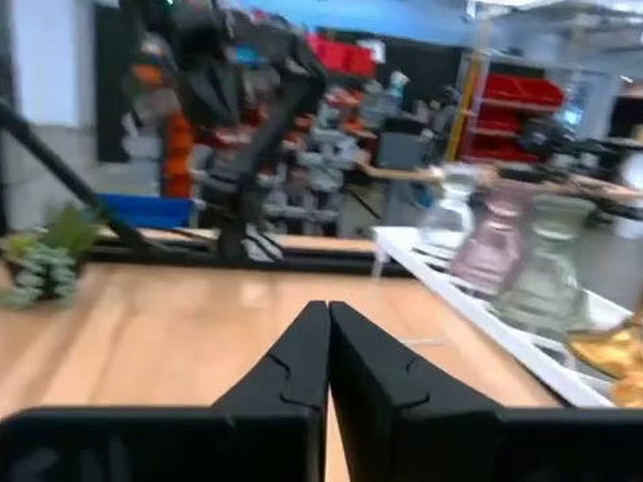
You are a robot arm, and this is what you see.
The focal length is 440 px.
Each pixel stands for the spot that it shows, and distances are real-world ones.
What distance is there between the point at 98,272 and the point at 284,243?

335 millimetres.

What distance is there between the point at 154,291 and the point at 509,109?

5031 millimetres.

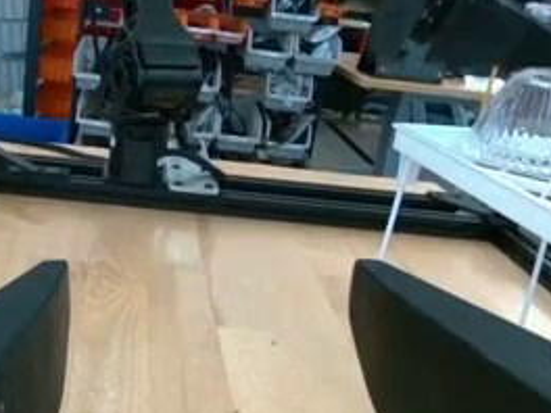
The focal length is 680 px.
What distance is there between the point at 63,71 and the point at 30,88?

160 millimetres.

What distance is there between the point at 437,307 and the point at 157,293?

428 millimetres.

